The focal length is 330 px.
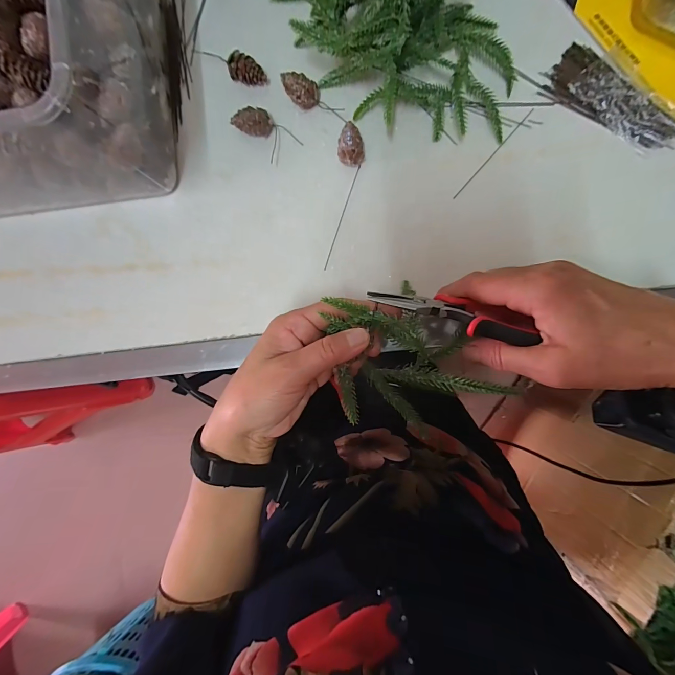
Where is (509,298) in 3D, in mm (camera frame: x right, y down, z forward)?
(108, -24, 210)

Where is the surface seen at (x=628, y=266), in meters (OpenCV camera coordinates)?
(0.244, -0.060, 0.280)

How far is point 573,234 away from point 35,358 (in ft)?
1.710

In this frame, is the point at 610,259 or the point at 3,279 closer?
the point at 610,259

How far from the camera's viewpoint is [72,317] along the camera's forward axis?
33.4 cm

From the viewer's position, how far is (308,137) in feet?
1.021

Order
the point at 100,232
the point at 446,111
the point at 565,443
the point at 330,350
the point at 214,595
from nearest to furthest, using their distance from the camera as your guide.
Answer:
1. the point at 330,350
2. the point at 214,595
3. the point at 446,111
4. the point at 100,232
5. the point at 565,443

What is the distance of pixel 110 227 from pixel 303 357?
268 mm

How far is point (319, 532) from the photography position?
0.285m

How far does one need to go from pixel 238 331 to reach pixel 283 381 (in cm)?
12.5

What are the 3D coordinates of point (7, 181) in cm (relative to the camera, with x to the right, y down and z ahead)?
(-26.9, -12.7, 27.2)

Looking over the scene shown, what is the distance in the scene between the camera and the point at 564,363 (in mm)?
184

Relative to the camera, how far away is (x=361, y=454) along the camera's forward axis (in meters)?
0.364

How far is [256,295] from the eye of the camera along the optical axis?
1.032 feet

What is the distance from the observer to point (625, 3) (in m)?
0.279

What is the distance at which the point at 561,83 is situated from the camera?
282 mm

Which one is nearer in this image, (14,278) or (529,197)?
(529,197)

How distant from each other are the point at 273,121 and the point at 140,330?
0.236 meters

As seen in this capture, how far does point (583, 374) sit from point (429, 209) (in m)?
0.187

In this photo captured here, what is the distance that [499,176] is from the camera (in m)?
0.291

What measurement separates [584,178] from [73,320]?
1.612 ft

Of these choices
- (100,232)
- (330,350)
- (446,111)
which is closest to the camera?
(330,350)
